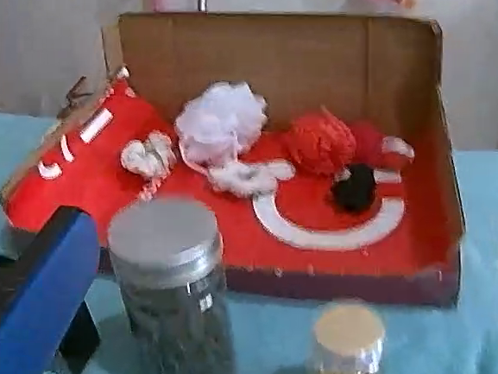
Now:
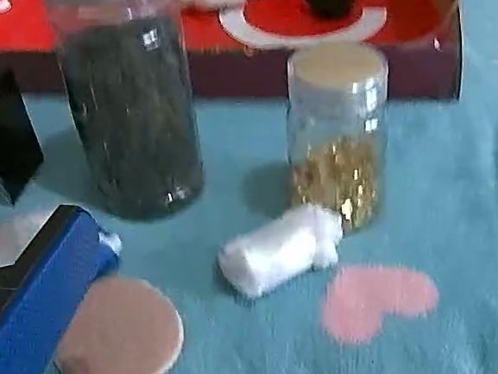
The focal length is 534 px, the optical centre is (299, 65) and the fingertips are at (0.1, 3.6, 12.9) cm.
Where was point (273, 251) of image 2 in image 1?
out of view
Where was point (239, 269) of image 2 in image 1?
out of view
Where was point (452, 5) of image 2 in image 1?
[455, 246]
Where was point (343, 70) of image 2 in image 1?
[353, 337]
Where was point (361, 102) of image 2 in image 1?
[365, 362]
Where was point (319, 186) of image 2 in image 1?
out of view
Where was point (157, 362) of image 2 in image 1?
out of view
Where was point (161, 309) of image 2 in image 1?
out of view
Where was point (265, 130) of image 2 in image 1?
[288, 331]
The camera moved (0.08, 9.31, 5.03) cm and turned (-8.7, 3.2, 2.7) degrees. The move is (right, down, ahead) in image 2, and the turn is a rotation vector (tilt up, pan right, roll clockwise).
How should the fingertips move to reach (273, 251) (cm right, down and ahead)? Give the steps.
Same point in image 1: out of view, so can't triangulate
Estimated depth ≈ 20.0 cm
Right of the camera ≈ -1.1 cm
Down from the camera ≈ 7.3 cm
Offset = (right, down, depth) − fingertips = (-1.1, 7.3, 20.0) − (0.1, 3.6, 12.9) = (-1.2, 3.7, 7.1) cm
Between the fingers? no
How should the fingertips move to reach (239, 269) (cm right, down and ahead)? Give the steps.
Same point in image 1: out of view, so can't triangulate
Estimated depth ≈ 19.5 cm
Right of the camera ≈ -2.3 cm
Down from the camera ≈ 7.9 cm
Offset = (right, down, depth) − fingertips = (-2.3, 7.9, 19.5) − (0.1, 3.6, 12.9) = (-2.4, 4.3, 6.6) cm
Between the fingers? no
